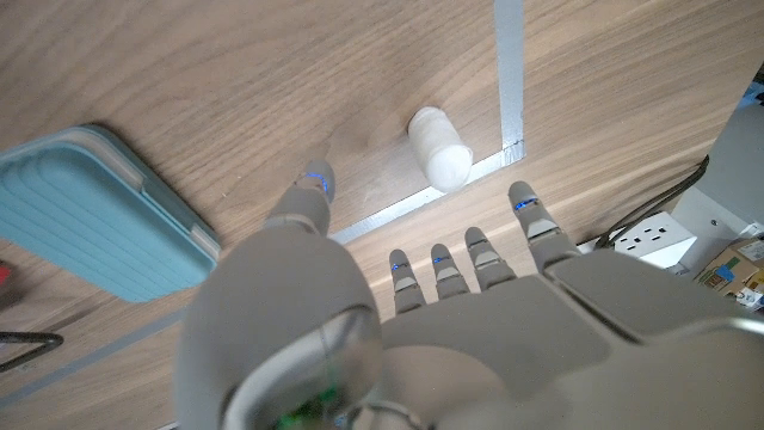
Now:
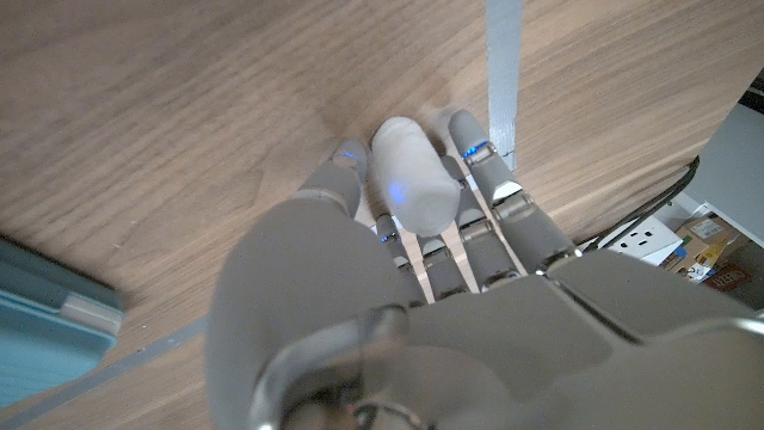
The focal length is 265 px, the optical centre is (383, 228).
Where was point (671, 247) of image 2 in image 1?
[688, 246]
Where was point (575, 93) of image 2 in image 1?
[574, 92]
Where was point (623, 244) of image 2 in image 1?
[637, 239]
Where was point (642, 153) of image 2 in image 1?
[647, 149]
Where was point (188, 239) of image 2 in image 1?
[270, 195]
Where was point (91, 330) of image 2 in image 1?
[205, 252]
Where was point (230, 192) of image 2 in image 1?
[305, 159]
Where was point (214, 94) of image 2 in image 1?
[307, 87]
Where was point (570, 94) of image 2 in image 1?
[569, 93]
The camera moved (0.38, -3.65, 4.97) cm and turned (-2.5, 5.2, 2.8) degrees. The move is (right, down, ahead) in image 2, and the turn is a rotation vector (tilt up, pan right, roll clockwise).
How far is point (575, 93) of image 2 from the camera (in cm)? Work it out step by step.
Match in image 1: (574, 92)
Lens distortion: small, but non-square pixels can throw off triangulation
Depth by eye: about 17.2 cm
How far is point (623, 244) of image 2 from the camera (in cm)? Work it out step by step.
Match in image 1: (637, 239)
Lens distortion: small
With the camera's turn undone = (637, 239) rotated by (2.5, -5.2, -2.8) degrees = (594, 216)
Shift in x = 594 - 623 = -29 px
Pixels from centre = 594 - 383 = 211 px
Depth = (focal length * move right - pixels from centre * move ahead) / shift = (265 * 0.38 - 211 * 4.97) / (-29) = (100.7 - 1048.67) / (-29) = -947.97 / (-29) = 32.7 cm
